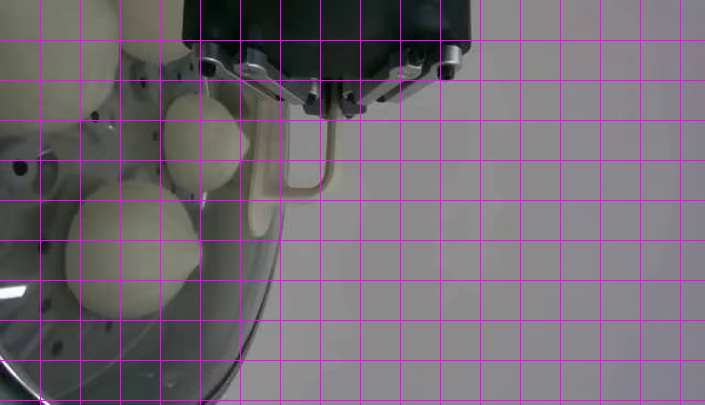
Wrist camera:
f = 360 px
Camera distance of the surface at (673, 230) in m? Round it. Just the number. 0.50
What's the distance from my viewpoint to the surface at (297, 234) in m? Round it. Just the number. 0.50
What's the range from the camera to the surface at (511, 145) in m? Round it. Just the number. 0.52
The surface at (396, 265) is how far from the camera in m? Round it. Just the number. 0.50
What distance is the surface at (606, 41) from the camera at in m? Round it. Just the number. 0.55
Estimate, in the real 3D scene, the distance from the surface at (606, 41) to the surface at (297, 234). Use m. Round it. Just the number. 0.55
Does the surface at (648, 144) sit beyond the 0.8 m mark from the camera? no
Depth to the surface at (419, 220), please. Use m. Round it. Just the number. 0.51
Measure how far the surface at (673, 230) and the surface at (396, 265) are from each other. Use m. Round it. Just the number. 0.39
